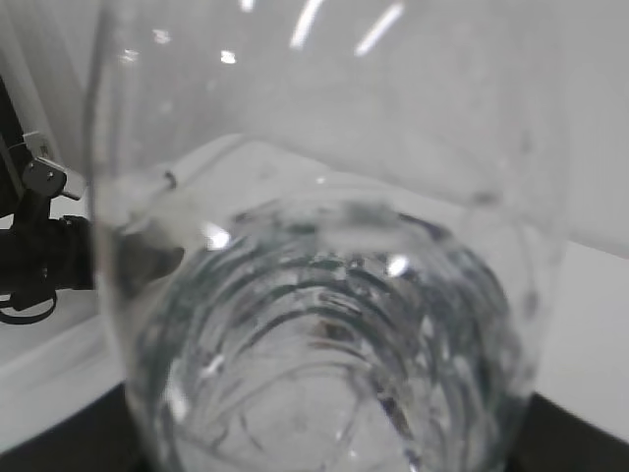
Let me check the distance from the surface at (62, 45) to the surface at (531, 308).
Answer: 102.8 centimetres
Estimate depth: the surface at (531, 308).
Answer: 44.4 centimetres
how far the surface at (599, 135) from the surface at (21, 64)
Answer: 127.5 centimetres
